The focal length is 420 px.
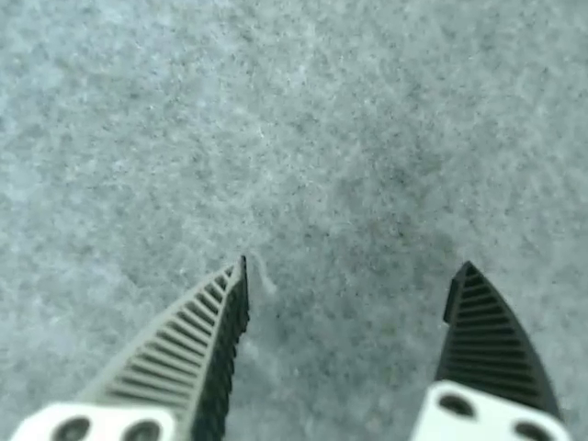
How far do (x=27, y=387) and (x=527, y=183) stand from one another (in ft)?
0.608

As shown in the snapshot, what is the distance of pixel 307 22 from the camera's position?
0.139 meters

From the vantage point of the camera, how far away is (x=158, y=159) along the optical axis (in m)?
0.128

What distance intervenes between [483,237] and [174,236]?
0.372 ft

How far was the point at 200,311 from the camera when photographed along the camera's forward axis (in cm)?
10.4

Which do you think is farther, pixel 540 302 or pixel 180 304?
pixel 540 302

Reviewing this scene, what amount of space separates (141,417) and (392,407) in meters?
0.109

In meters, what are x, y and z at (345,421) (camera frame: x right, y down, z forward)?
(0.022, 0.072, 0.147)

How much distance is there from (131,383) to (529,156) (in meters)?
0.158

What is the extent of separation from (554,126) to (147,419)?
6.84 inches

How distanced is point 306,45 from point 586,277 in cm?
14.6

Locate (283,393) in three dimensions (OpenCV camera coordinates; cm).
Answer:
(0.0, 6.0, 14.2)

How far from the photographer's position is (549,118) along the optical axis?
0.537 feet

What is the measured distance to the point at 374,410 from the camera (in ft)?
0.492

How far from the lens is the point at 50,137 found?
12.1 centimetres

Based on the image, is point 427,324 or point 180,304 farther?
point 427,324

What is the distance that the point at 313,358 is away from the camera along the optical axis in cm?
14.4

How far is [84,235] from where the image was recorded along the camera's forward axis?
0.124 m

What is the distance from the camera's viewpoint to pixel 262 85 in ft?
0.445

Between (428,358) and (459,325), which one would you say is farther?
(428,358)

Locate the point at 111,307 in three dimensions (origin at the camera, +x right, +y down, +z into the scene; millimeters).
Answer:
(-52, 27, 127)
